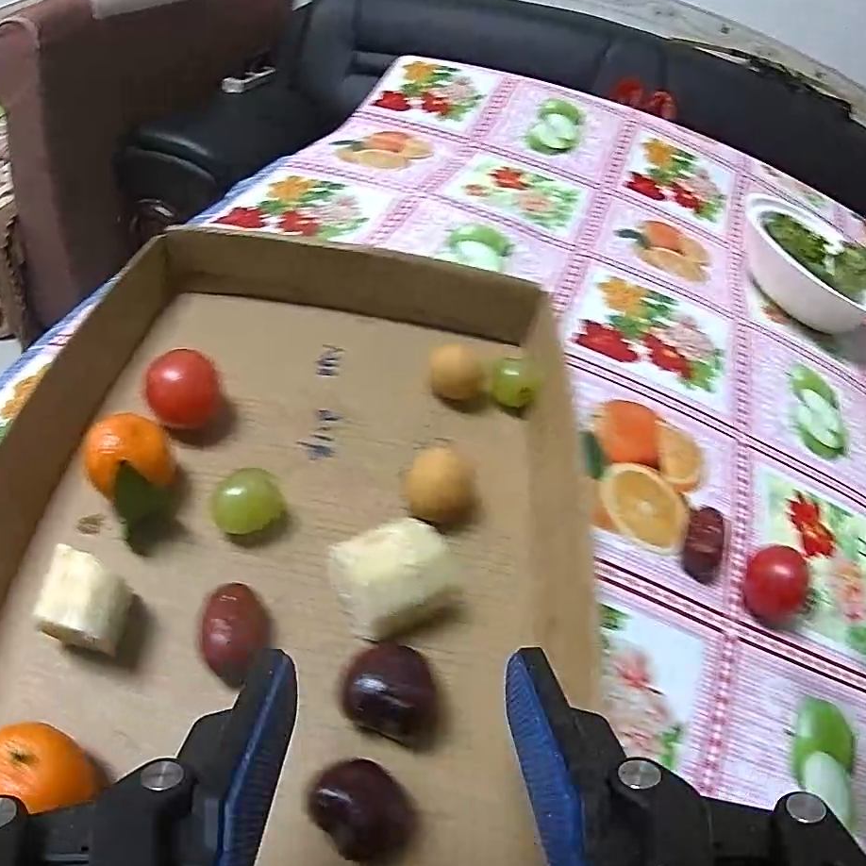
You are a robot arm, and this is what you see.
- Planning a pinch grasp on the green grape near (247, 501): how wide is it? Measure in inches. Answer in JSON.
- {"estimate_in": 1.0}
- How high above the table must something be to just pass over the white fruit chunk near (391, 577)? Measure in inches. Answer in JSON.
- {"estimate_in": 1.4}
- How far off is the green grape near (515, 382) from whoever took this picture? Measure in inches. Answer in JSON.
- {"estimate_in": 10.0}
